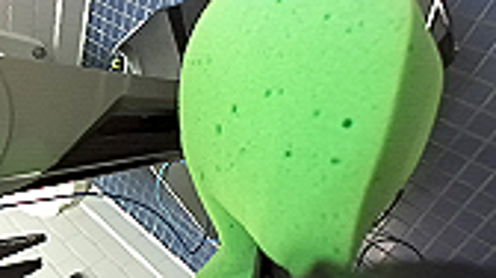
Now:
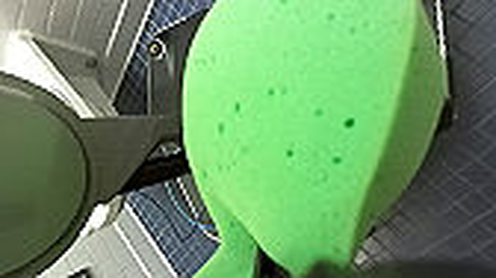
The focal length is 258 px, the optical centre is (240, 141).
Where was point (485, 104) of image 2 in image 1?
[474, 38]
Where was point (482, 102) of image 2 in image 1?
[470, 36]
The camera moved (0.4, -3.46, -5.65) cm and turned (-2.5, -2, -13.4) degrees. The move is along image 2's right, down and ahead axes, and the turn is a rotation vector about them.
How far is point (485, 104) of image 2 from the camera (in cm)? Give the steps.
Same point in image 1: (474, 38)
Lens distortion: small
Without the rotation = (474, 38) rotated by (2.5, 2, 13.4) degrees = (514, 82)
Parallax in x = 514 - 485 = 29 px
Pixels from centre = 514 - 240 = 274 px
Depth = (focal length × move right - pixels from centre × move ahead) / parallax = (258 × 0.4 - 274 × (-5.65)) / 29 = (103.2 - (-1548.1)) / 29 = 1651.3 / 29 = 56.9 cm
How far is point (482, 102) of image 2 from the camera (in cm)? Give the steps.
Same point in image 1: (470, 36)
Lens distortion: small
Without the rotation = (470, 36) rotated by (2.5, 2, 13.4) degrees = (511, 79)
Parallax in x = 511 - 482 = 29 px
Pixels from centre = 511 - 240 = 271 px
Depth = (focal length × move right - pixels from centre × move ahead) / parallax = (258 × 0.4 - 271 × (-5.65)) / 29 = (103.2 - (-1531.15)) / 29 = 1634.35 / 29 = 56.4 cm
